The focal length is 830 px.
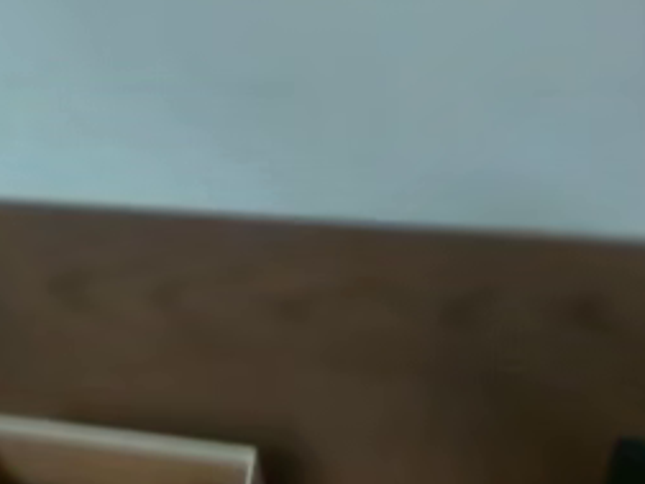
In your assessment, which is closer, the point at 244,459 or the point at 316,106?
the point at 244,459

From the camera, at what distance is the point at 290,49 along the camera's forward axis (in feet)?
2.071

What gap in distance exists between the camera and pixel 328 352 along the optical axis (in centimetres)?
66.0

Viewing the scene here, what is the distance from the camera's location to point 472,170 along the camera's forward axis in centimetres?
69.2

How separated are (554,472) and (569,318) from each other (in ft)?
0.435

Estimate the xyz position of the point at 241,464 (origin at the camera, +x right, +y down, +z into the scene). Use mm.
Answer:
(-48, 127, 484)

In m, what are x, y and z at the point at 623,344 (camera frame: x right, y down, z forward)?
(0.216, 0.073, 0.649)

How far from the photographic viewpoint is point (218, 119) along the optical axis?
2.262ft

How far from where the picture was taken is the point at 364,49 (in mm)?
623

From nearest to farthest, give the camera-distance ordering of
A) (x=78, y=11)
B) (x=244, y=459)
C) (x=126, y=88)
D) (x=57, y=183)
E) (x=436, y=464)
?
(x=244, y=459) → (x=436, y=464) → (x=78, y=11) → (x=126, y=88) → (x=57, y=183)

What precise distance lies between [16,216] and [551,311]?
498 mm

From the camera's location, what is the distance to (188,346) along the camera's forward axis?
26.32 inches

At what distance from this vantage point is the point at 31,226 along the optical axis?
78.4cm

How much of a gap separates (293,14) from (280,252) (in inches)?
8.63

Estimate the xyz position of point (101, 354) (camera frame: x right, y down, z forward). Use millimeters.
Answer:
(-182, 92, 669)

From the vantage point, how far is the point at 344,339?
0.667 m

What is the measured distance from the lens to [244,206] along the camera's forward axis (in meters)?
0.759

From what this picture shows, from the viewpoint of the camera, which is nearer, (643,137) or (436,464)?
(436,464)

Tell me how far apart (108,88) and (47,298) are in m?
0.194

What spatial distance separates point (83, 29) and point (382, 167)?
0.271 metres

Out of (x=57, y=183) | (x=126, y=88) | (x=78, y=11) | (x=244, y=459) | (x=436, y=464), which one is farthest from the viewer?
(x=57, y=183)

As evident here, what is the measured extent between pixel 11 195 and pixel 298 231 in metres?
0.294
